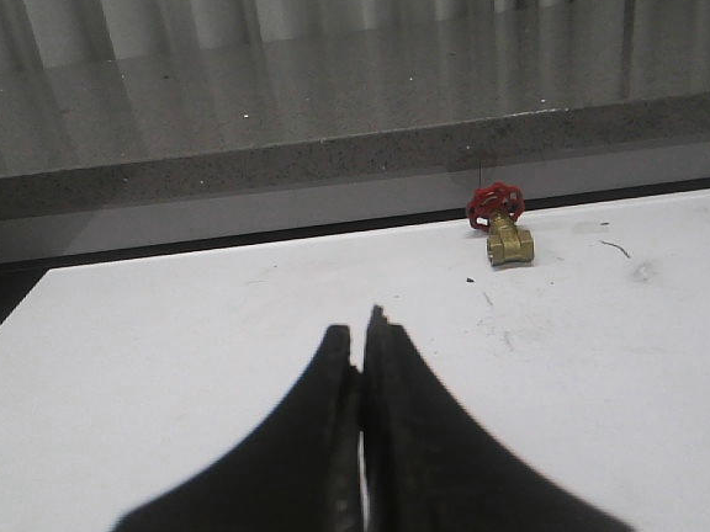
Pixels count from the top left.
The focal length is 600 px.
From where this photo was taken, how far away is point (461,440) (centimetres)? approximately 8.0 centimetres
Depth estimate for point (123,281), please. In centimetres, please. approximately 55.1 centimetres
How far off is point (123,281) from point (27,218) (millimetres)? approximately 118 millimetres
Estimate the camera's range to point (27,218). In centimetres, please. approximately 57.6 centimetres
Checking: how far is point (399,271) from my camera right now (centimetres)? approximately 50.5 centimetres
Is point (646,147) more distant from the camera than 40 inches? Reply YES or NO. NO
